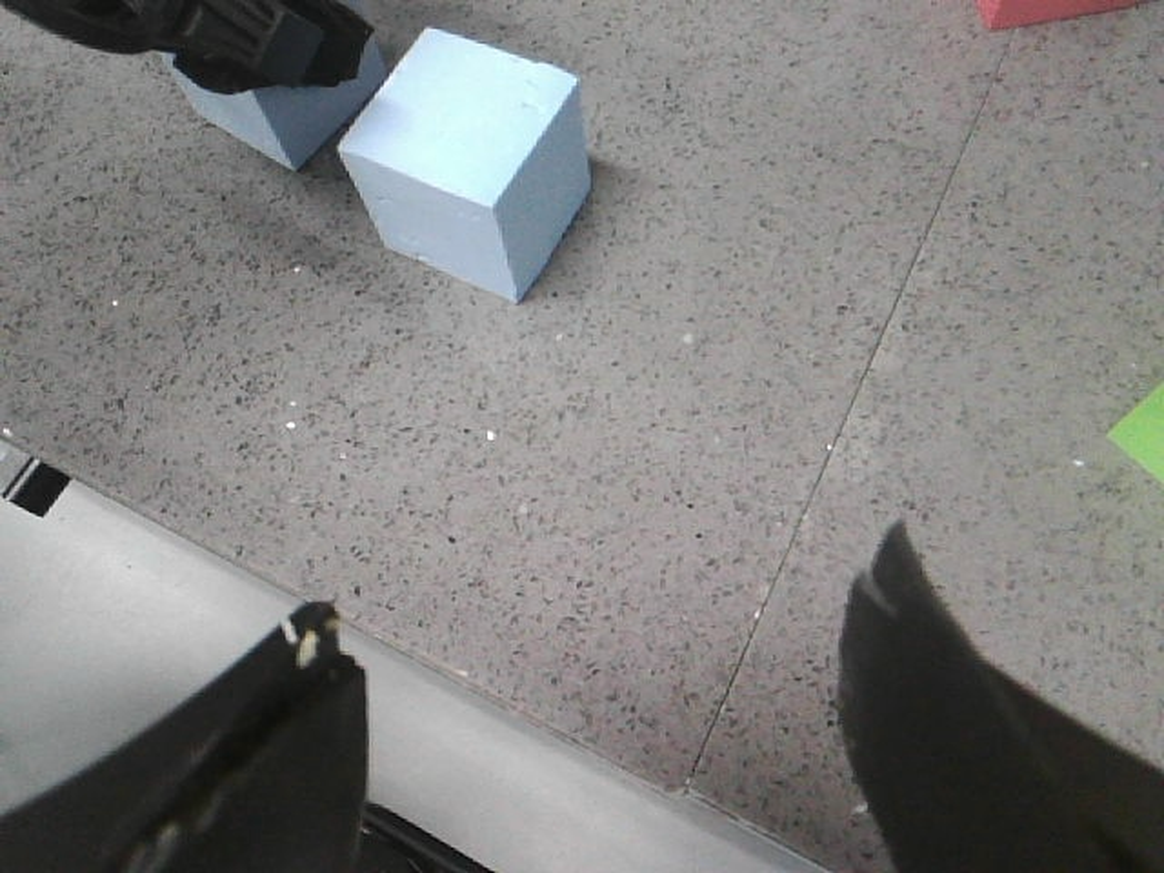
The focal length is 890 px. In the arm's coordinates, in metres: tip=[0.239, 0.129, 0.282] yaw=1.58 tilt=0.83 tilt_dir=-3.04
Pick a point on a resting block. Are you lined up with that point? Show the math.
Resting block: pixel (466, 164)
Spot straight below the gripper: (656, 781)
Error right in the picture: about -0.049 m
Error up in the picture: about 0.181 m
Picture right, in the arm's axes = (cos(yaw), sin(yaw)) = (cos(1.58), sin(1.58)) = (-0.009, 1.000)
Picture up, in the arm's axes = (-sin(yaw), cos(yaw)) = (-1.000, -0.009)
Move = error right * picture right + error up * picture up = -0.049 * (-0.009, 1.000) + 0.181 * (-1.000, -0.009) = (-0.181, -0.051) m
New position = tip + move = (0.239, 0.129) + (-0.181, -0.051) = (0.058, 0.078) m
Length of the move = sqrt((-0.181)^2 + (-0.051)^2) = 0.188 m
Lined up (within 0.02 m)? 0.188 >= 0.02, so no
